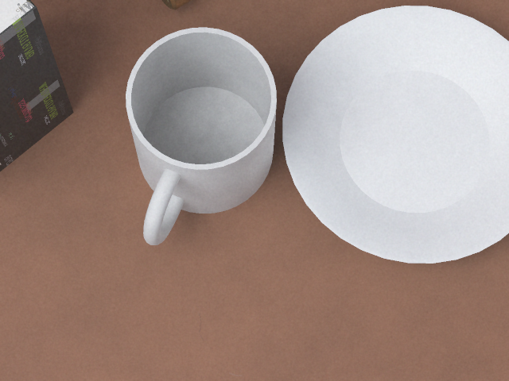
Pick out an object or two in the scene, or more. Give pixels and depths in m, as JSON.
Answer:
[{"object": "mug", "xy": [200, 122], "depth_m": 0.890}]

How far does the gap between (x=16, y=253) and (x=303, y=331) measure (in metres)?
0.18

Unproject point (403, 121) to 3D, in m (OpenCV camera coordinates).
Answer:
(0.092, -0.043, 0.891)

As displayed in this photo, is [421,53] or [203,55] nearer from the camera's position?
[203,55]

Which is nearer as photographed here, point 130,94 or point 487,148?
point 130,94

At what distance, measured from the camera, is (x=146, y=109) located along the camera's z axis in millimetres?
871

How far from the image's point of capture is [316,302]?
864 mm

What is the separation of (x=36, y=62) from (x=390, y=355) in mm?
268

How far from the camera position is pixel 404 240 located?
859 mm

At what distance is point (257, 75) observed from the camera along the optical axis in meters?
0.83

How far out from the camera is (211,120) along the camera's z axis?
890mm

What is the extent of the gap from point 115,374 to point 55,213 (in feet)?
0.34

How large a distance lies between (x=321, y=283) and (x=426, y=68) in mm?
151

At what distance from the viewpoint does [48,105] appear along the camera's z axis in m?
0.85

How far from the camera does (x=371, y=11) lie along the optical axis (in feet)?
3.00

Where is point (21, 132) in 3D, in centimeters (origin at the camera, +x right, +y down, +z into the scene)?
(-13.8, -3.4, 85.8)

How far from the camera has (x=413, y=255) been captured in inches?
33.46
